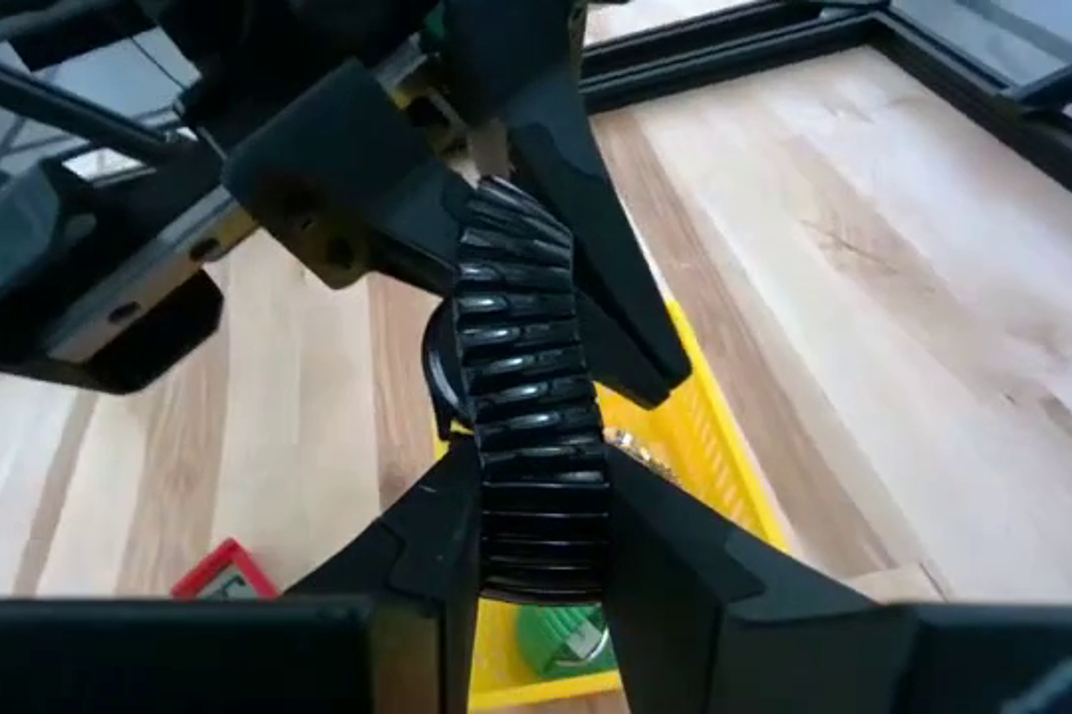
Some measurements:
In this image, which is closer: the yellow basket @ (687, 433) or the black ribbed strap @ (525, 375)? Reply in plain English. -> Looks like the black ribbed strap.
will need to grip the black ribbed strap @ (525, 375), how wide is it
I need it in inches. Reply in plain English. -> 0.7 in or so.
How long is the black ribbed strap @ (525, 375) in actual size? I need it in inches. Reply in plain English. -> I make the black ribbed strap @ (525, 375) about 2.6 in.
